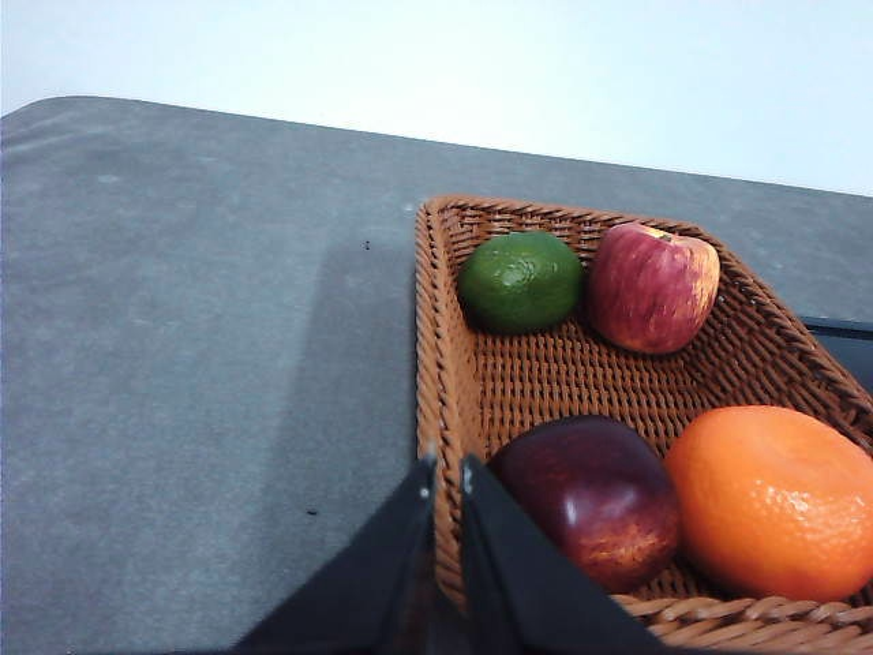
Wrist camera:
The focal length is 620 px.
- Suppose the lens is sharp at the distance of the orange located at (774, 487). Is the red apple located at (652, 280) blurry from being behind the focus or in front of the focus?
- Behind the focus.
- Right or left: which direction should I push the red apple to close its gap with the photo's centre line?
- Left.
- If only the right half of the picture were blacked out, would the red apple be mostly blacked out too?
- Yes.
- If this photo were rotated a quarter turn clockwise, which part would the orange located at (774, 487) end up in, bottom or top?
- Bottom.
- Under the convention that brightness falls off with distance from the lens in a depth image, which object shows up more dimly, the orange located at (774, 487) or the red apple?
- The red apple.
